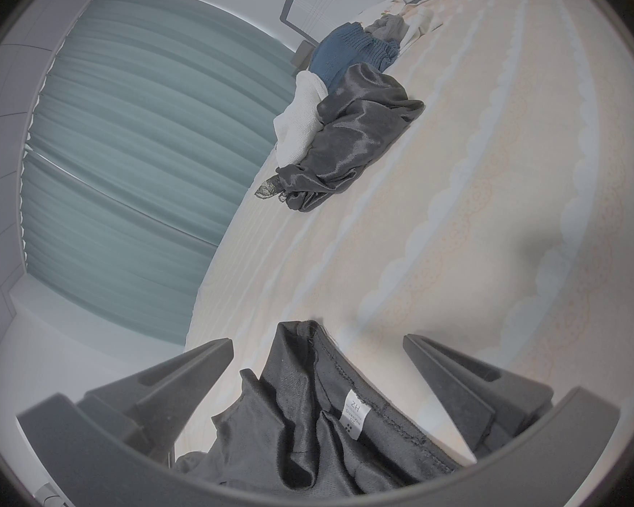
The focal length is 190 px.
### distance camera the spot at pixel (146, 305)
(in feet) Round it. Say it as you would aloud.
Five feet

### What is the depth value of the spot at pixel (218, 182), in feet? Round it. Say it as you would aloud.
Four feet

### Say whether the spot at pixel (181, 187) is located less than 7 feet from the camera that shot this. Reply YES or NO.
YES

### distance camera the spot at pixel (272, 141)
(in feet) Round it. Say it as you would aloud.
Four feet

